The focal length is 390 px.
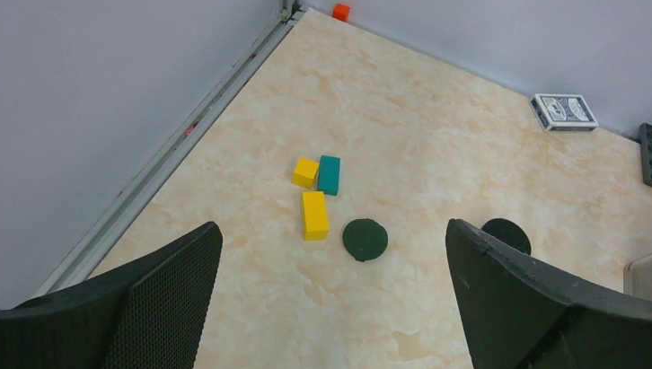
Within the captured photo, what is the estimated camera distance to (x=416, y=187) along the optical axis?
508 millimetres

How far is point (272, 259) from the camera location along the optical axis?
42.8 cm

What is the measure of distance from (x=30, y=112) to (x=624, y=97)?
79.0 cm

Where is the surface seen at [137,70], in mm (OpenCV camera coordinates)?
(-209, -127, 430)

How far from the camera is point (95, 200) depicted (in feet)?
1.487

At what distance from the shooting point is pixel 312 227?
0.428 metres

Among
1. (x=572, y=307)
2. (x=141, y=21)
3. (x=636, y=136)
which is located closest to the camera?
(x=572, y=307)

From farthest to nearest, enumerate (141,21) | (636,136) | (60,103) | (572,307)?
(636,136), (141,21), (60,103), (572,307)

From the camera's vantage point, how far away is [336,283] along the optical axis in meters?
0.424

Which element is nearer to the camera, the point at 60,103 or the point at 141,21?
the point at 60,103

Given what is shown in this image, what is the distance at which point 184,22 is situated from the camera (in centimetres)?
46.9

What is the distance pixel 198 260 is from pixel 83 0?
320 mm

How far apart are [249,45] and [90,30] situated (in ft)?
1.096

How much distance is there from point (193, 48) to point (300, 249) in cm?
30.0

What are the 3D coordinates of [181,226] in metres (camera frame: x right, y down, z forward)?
(-0.159, 0.047, 0.432)

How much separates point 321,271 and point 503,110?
401 mm

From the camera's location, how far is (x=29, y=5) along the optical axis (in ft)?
0.946

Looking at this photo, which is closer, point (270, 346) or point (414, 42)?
point (270, 346)

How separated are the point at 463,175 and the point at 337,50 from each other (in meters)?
0.284

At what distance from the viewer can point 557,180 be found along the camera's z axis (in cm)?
55.0

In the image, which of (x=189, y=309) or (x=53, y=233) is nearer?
(x=189, y=309)

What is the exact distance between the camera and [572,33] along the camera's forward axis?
57.1cm

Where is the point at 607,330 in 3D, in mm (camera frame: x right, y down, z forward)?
(45, 23, 61)
